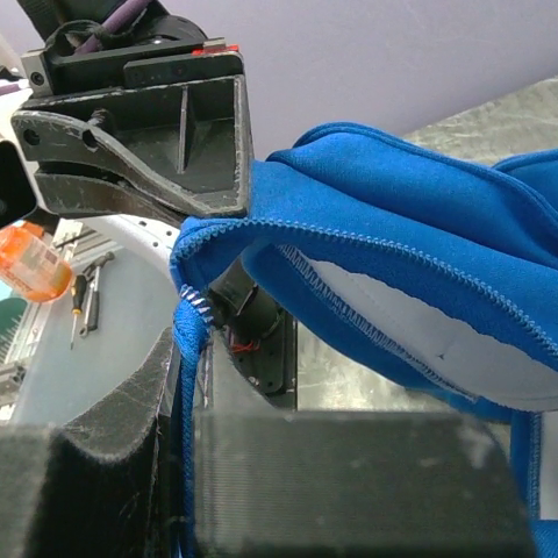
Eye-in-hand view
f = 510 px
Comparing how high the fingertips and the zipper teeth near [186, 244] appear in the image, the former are lower.
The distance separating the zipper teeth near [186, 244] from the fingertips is 0.03 metres.
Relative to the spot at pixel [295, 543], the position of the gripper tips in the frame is higher.
